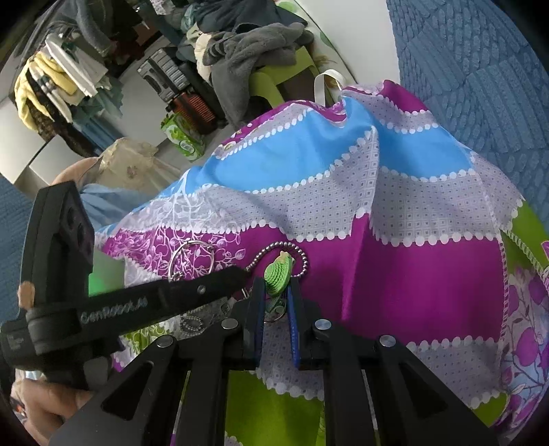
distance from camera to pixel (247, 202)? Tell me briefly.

From where the picture was taken, pixel (247, 202) is about 19 cm away.

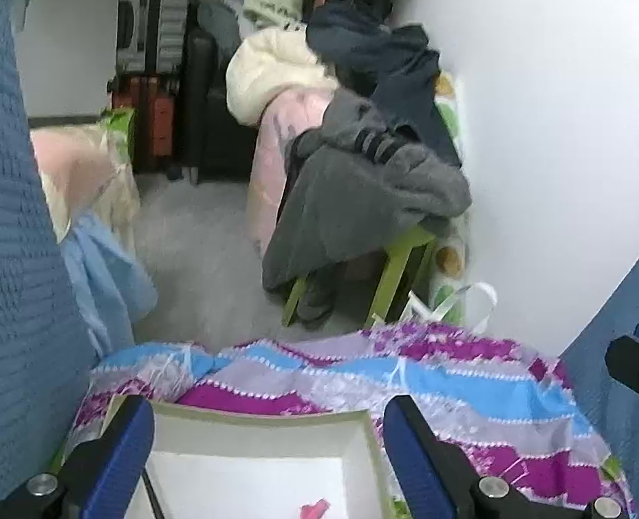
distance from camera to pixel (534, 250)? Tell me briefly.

From where the picture was taken, pixel (534, 250) is about 82 cm away.

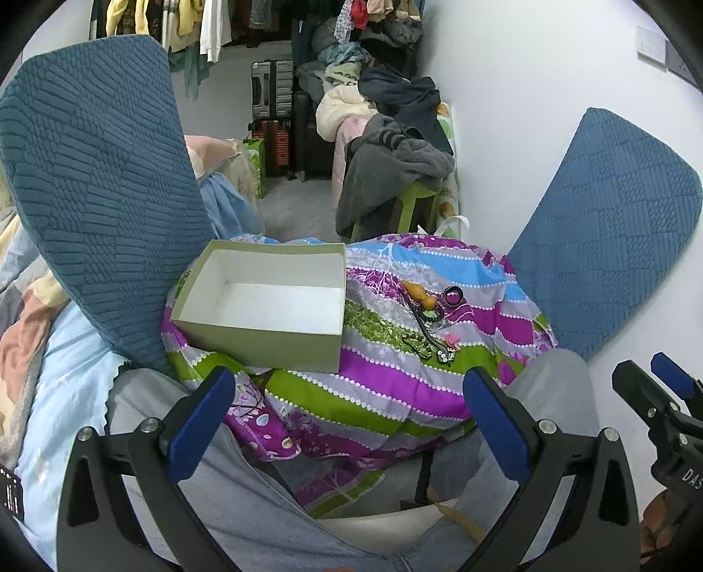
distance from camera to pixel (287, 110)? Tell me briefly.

From where the picture was taken, pixel (287, 110) is about 136 cm away.

